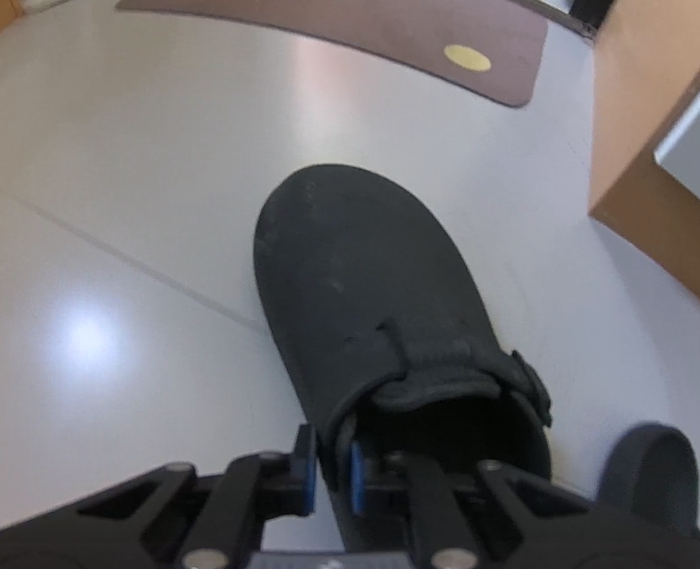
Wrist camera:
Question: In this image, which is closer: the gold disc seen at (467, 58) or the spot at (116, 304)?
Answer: The spot at (116, 304).

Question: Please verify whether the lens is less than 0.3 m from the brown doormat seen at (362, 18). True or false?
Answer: False.

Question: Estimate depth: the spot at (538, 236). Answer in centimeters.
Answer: 31.9 cm.

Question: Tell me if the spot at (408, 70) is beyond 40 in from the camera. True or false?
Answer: False.

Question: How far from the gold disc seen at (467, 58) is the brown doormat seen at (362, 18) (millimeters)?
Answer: 139 mm.

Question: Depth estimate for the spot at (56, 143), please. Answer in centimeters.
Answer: 31.8 cm.

